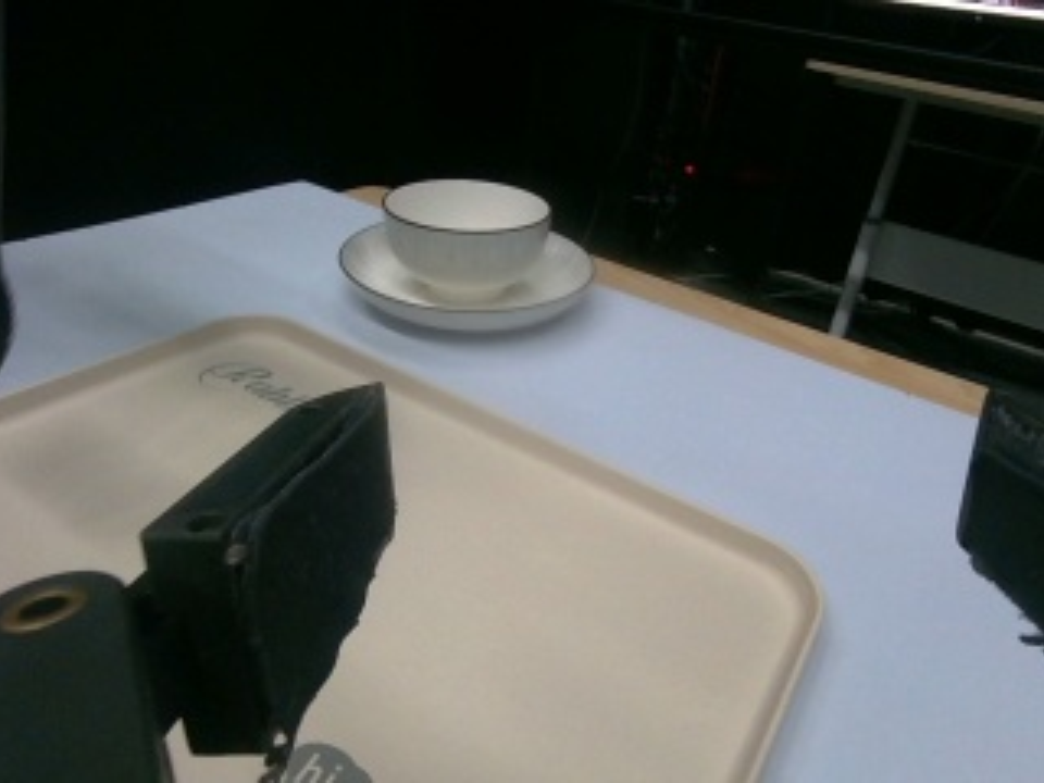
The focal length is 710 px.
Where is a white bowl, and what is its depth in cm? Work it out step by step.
Position in the image: (455, 246)
Edge pixels: (389, 241), (543, 241)
Size in the image = 543 - 389 = 154 px
Real size: about 10.0 cm
Depth = focal length * real size / size in the image = 710 * 10.0 / 154 = 46.1 cm
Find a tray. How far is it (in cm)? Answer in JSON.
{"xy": [575, 647], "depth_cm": 27.2}
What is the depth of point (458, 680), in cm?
25.3
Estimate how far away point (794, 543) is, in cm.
34.1
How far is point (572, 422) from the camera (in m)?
0.406
